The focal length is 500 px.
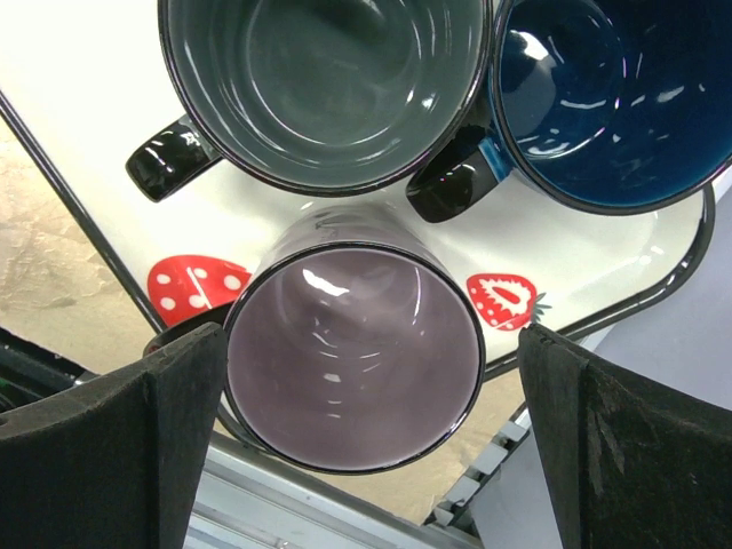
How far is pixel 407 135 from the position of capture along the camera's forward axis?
0.157 meters

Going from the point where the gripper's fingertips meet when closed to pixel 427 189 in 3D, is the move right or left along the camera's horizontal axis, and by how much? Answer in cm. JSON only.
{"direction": "right", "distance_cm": 1.9}

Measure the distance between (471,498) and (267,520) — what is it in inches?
5.30

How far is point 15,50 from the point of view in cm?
20.8

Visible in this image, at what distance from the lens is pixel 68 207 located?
218 mm

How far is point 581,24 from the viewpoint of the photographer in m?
0.211

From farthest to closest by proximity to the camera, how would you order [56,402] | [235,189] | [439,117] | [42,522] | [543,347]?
[235,189]
[439,117]
[543,347]
[56,402]
[42,522]

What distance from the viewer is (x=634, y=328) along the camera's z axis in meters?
0.288

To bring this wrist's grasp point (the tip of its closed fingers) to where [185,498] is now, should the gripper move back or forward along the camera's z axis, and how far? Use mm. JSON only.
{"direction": "back", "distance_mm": 31}

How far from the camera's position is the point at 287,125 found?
0.714ft

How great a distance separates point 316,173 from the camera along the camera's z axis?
6.08 inches

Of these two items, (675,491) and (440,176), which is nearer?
(675,491)

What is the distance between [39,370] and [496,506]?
27.8 cm

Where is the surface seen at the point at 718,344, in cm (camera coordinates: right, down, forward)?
(18.1, 3.6, 24.8)

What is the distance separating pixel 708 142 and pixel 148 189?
181mm

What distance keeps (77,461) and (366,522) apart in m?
0.259

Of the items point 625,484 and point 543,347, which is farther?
point 543,347

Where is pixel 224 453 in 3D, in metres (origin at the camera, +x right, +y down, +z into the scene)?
(-0.079, 0.101, 0.278)

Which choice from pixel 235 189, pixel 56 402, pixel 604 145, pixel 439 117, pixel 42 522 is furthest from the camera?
pixel 235 189

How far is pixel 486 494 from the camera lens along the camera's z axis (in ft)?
1.062

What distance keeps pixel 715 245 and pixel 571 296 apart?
91mm

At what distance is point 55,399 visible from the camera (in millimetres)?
91

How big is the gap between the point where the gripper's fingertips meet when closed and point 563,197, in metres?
0.072

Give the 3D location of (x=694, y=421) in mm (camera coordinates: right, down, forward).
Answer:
(50, 22, 74)

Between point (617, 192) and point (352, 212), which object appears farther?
point (352, 212)

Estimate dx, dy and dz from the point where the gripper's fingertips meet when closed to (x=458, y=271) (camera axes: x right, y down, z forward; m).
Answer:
(0.045, -0.019, 0.101)
